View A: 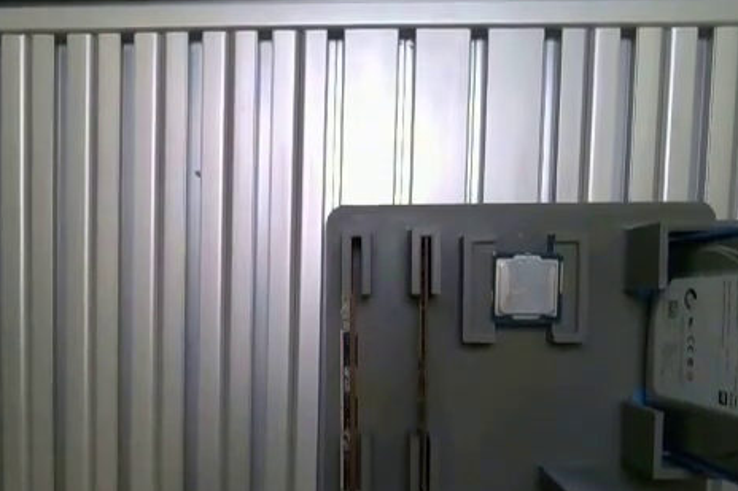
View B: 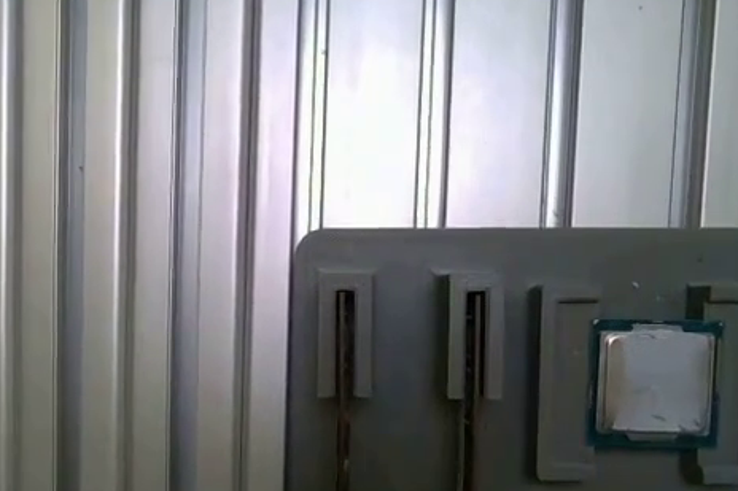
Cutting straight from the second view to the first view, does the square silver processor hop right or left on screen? Left.
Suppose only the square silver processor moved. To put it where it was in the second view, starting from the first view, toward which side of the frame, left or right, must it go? Right.
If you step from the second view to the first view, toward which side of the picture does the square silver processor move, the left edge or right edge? Left edge.
